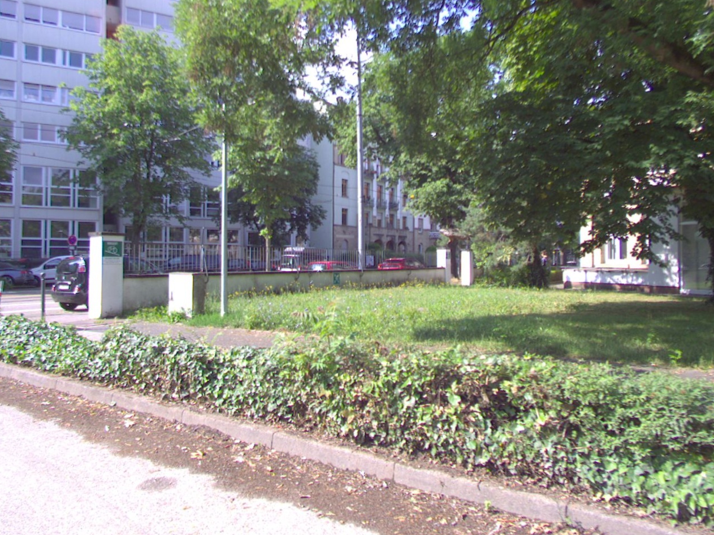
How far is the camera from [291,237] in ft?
165

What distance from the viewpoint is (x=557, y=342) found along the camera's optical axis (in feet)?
25.4

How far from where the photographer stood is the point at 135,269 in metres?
11.9

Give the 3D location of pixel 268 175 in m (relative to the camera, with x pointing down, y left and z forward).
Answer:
(-3.59, 3.55, 22.41)

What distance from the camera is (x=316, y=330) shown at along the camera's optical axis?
9.78 metres

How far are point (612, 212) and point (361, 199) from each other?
58395mm

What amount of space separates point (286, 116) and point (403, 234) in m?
66.0

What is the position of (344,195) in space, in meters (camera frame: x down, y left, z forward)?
(-8.20, 1.50, 65.54)

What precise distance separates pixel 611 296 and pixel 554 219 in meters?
9.64

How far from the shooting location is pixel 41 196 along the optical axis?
139 ft

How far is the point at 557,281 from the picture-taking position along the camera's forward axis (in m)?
21.7

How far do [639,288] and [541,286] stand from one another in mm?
4098

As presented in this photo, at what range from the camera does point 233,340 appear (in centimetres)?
959

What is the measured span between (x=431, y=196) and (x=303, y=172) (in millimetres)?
9776

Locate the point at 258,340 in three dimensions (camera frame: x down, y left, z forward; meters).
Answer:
(1.21, 1.70, 9.66)

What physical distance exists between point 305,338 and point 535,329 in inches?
150

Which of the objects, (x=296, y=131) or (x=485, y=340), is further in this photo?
(x=296, y=131)

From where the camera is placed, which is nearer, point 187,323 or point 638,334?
point 638,334

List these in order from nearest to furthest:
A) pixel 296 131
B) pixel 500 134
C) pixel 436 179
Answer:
pixel 296 131, pixel 500 134, pixel 436 179

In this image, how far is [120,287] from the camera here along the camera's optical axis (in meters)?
11.6

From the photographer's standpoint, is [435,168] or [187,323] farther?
[435,168]

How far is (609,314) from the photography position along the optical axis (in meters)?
13.0

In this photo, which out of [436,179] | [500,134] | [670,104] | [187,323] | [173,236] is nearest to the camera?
[670,104]
